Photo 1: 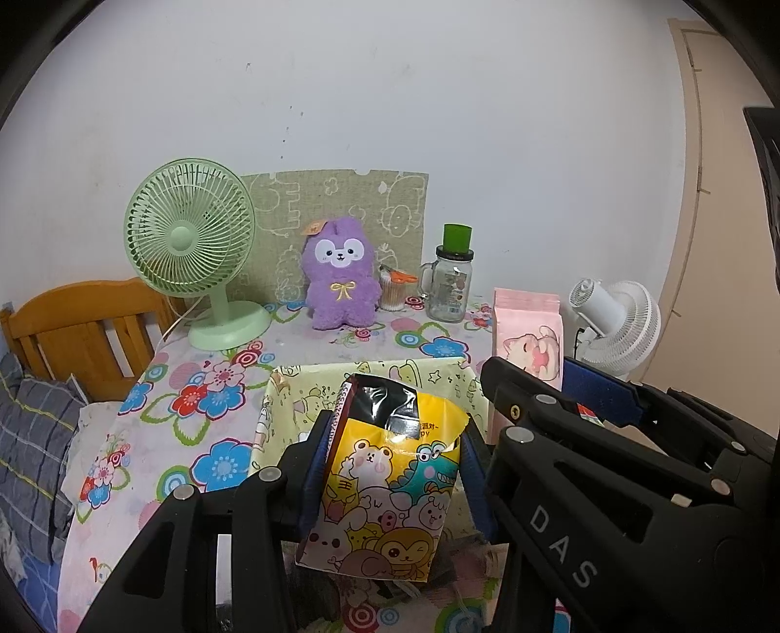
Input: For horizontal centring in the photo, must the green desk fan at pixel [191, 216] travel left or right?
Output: Right.
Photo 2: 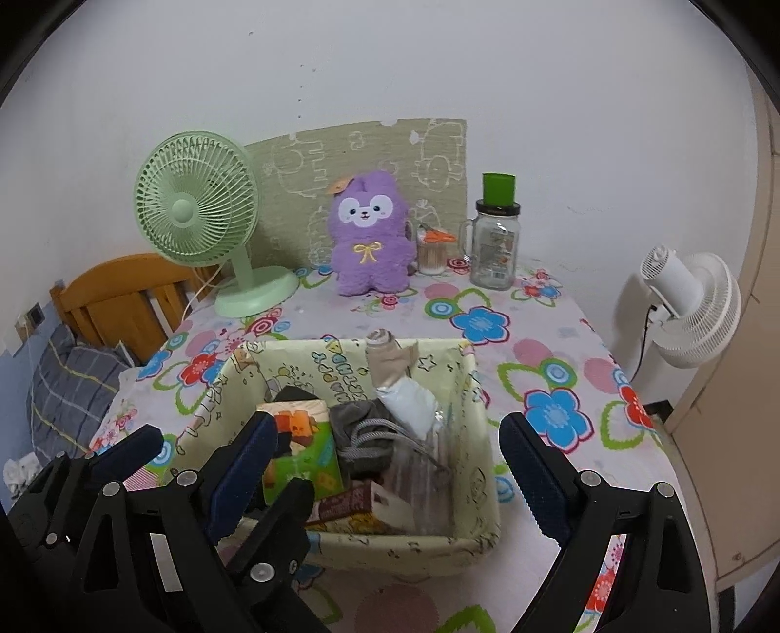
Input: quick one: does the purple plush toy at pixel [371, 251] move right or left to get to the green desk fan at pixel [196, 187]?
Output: Left.
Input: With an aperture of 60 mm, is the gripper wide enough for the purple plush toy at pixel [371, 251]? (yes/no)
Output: No.
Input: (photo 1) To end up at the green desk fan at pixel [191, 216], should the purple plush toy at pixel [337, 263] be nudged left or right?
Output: Left.
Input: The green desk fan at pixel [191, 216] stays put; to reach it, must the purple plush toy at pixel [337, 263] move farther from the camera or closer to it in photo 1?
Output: Closer.
